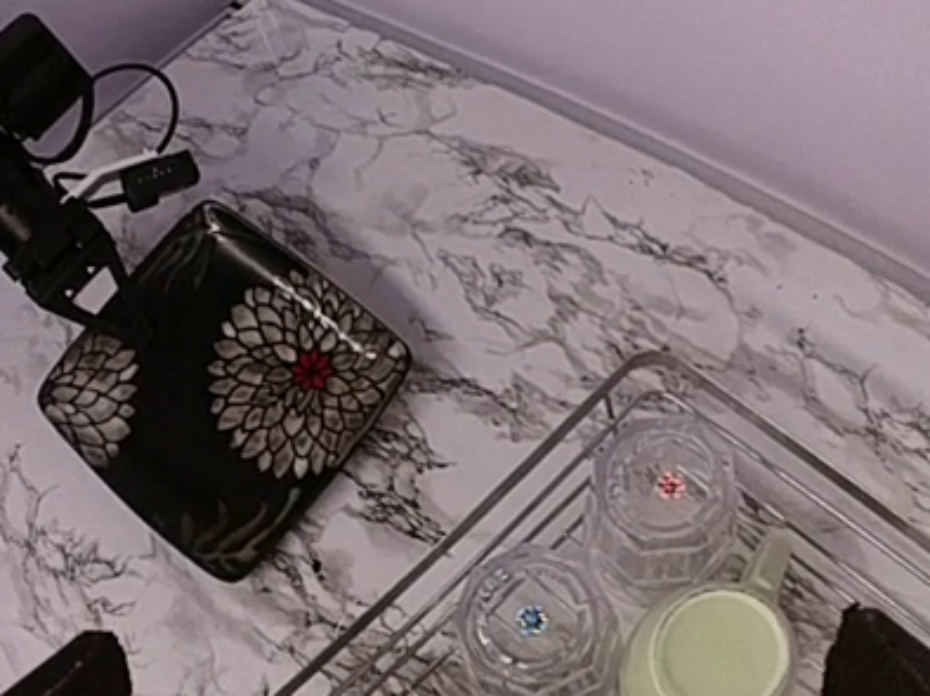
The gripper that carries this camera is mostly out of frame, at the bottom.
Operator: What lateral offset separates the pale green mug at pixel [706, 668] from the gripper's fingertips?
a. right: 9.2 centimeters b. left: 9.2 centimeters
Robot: a. right: 9.2 centimeters
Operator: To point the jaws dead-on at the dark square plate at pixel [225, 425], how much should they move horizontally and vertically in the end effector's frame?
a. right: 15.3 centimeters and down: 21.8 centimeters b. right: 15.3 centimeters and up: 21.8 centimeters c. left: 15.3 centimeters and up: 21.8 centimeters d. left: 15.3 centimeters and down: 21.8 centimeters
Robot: d. left: 15.3 centimeters and down: 21.8 centimeters
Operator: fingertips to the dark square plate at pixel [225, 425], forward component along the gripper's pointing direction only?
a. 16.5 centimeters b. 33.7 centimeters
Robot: b. 33.7 centimeters
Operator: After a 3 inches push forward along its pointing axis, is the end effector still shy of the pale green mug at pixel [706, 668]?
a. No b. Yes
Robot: b. Yes
